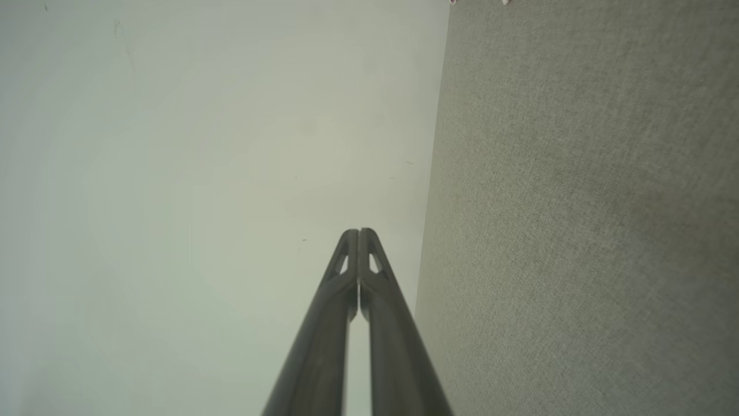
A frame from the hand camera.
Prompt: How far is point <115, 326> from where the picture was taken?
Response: 63.6 cm

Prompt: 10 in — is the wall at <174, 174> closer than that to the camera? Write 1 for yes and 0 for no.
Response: 0

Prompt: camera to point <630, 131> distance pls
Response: 12.4 cm

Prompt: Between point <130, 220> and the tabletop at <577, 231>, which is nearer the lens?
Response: the tabletop at <577, 231>

